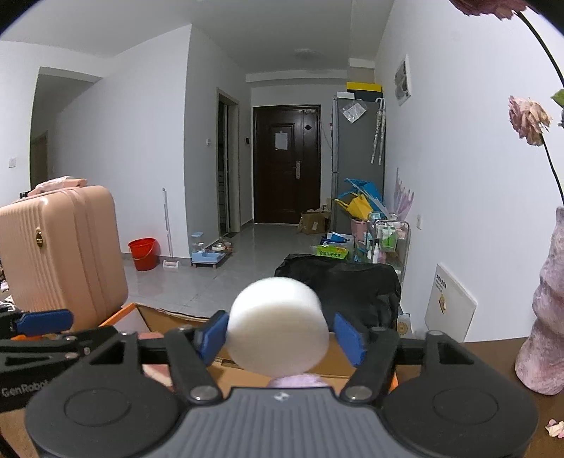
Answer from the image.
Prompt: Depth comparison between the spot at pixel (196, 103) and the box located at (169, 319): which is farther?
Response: The spot at pixel (196, 103)

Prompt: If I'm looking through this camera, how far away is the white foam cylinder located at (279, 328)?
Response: 11.7 cm

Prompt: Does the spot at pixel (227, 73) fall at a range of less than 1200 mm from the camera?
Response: No

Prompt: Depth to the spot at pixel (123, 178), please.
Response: 249.6 cm

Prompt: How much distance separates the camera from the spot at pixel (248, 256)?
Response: 305.8 cm

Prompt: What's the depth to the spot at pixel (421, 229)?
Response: 139.8 cm

